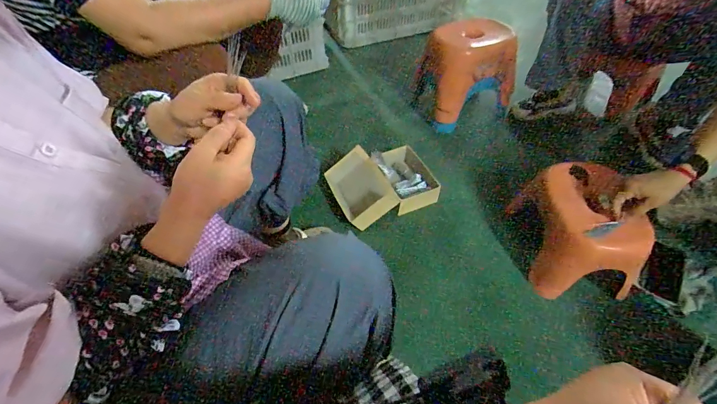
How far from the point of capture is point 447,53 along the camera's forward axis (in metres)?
1.15

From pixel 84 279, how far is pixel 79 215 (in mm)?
58

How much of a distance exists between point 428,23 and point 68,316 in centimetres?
178.4

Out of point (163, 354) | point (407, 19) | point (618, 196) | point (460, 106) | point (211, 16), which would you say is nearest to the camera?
point (163, 354)

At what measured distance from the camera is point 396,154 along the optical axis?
1118 mm

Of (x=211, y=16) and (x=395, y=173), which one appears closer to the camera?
(x=211, y=16)

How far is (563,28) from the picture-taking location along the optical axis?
1.07 m

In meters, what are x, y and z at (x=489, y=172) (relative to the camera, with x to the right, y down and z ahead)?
(0.374, -0.086, 1.007)

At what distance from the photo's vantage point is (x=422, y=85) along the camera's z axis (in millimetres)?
1221

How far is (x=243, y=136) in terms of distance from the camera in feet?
1.25

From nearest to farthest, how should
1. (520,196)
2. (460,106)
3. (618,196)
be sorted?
(618,196), (520,196), (460,106)

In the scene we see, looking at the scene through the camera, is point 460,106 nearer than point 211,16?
No

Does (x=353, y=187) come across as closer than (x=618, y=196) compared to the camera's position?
No

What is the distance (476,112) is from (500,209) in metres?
0.43

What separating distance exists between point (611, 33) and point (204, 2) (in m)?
1.21

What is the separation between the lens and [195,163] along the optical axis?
1.157 ft

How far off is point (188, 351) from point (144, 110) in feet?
1.00

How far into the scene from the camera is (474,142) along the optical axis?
1.08 metres

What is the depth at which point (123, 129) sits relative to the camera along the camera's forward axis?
45.6 centimetres

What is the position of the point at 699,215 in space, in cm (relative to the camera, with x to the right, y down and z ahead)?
(87.2, 3.5, 90.3)

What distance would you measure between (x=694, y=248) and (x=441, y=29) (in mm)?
922

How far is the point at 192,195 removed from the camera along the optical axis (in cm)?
35.2

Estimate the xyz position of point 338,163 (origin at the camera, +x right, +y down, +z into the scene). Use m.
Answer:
(-0.058, -0.114, 1.032)
